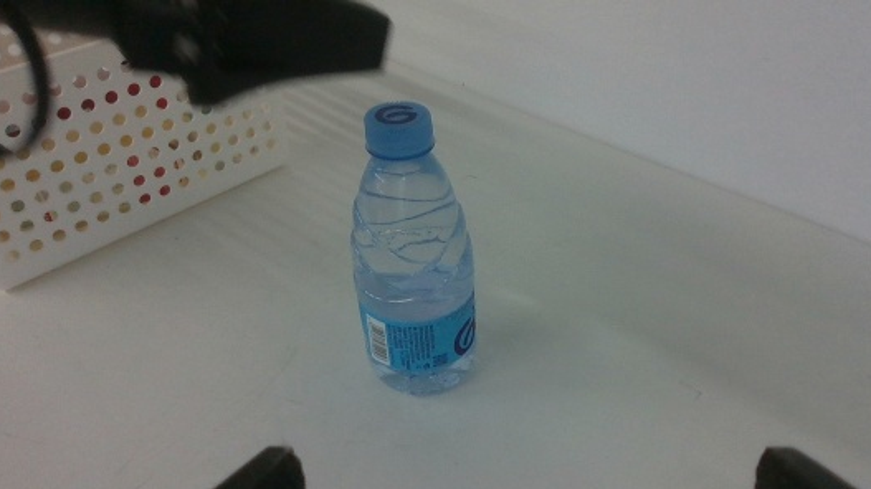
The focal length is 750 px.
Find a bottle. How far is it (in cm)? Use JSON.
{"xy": [414, 271], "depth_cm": 37.7}
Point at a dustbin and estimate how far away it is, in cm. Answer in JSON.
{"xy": [113, 157], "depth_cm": 51.4}
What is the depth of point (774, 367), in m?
0.46
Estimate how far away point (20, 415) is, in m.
0.43
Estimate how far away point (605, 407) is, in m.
0.43
